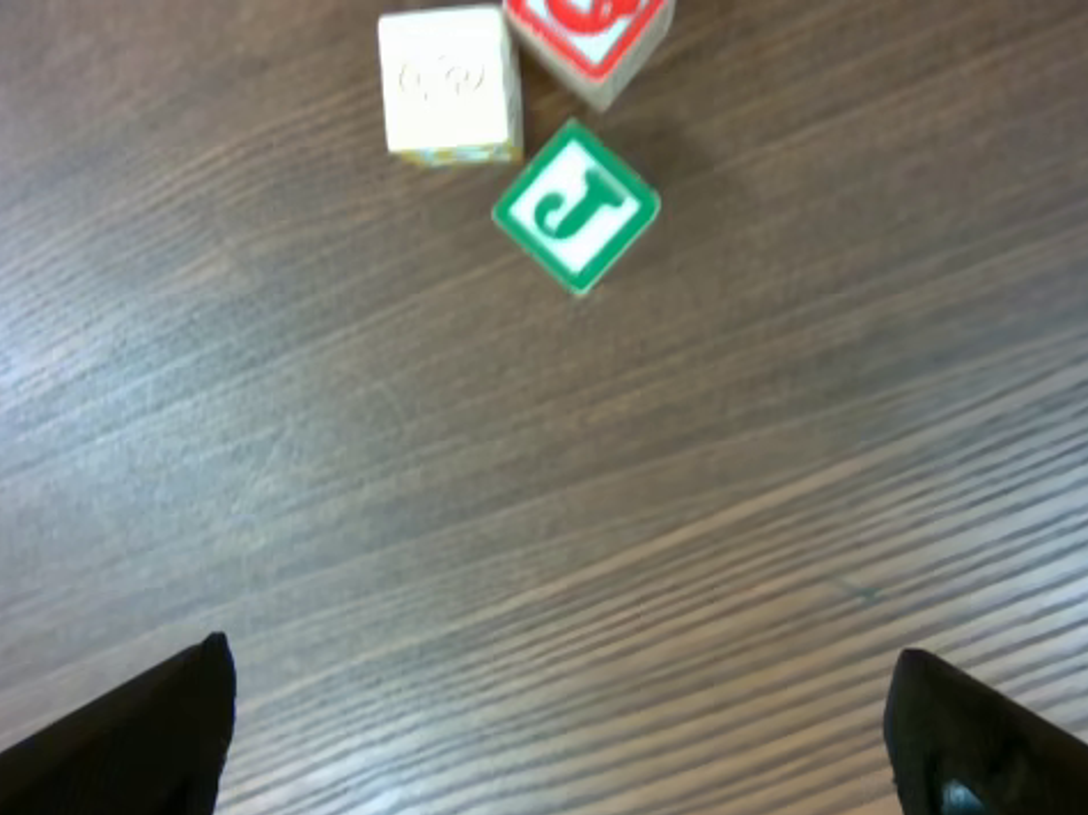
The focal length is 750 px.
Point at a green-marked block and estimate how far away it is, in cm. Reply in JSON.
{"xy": [579, 207], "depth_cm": 17.5}
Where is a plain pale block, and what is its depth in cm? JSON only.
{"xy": [446, 53], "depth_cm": 17.2}
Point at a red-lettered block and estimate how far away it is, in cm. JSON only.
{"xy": [595, 37], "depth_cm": 16.8}
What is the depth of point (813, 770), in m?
0.229
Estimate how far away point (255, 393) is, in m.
0.224
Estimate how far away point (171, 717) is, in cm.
8.0
